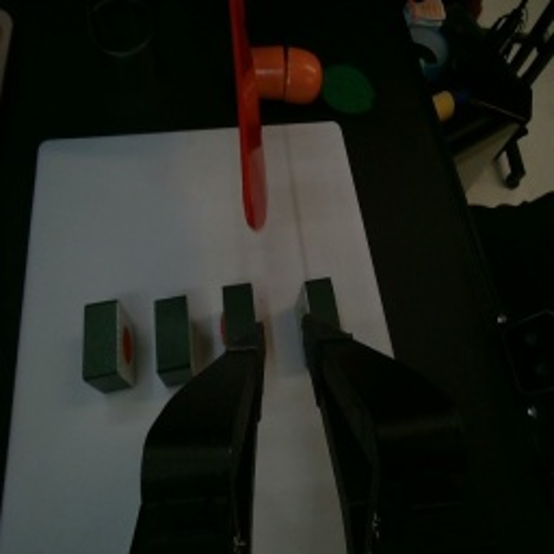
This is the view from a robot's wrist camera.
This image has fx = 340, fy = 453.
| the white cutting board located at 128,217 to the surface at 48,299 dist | 6.5 cm |
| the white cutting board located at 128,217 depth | 23.9 cm |
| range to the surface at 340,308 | 23.7 cm |
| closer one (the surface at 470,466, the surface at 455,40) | the surface at 470,466 |
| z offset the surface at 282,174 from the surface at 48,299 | 4.8 cm |
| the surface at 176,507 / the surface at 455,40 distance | 55.6 cm |
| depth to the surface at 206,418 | 7.6 cm |
